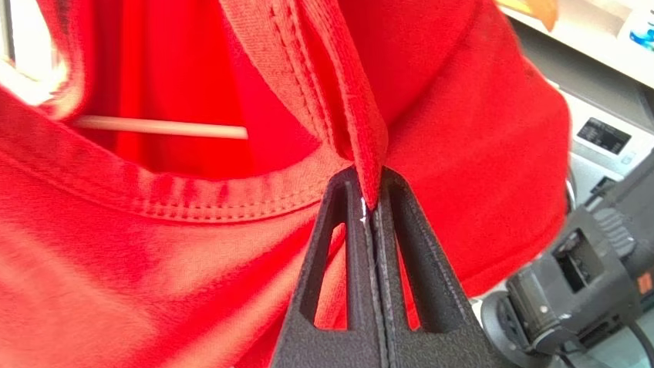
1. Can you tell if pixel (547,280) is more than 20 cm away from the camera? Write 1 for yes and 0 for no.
1
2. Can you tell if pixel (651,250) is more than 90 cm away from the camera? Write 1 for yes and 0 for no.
0
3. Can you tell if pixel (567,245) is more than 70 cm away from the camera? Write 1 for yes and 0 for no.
0
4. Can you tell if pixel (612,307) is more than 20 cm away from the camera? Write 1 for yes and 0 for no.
1
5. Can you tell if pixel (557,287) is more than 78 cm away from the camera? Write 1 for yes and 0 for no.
0
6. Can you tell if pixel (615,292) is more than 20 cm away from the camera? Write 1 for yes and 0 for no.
1
